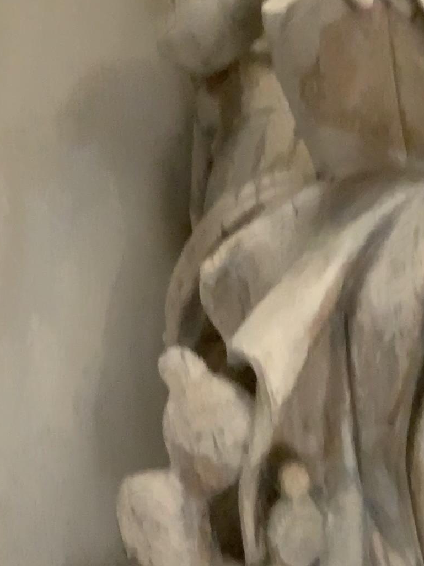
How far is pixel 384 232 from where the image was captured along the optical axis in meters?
1.50

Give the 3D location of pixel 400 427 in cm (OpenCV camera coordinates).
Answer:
(32, 24, 147)

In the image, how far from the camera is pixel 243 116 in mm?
2285

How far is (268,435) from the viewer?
1.43m

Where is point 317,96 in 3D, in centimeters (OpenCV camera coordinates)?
(20, -34, 165)

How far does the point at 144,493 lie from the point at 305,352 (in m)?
0.39

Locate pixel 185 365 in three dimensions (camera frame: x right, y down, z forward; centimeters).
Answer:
(-5, 14, 153)

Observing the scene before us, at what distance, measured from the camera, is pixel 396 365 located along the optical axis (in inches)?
55.9

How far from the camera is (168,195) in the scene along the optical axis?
2764 mm

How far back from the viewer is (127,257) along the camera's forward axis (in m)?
2.51

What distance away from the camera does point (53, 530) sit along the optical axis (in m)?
1.93

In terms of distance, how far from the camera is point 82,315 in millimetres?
2279

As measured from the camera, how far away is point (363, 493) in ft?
4.96
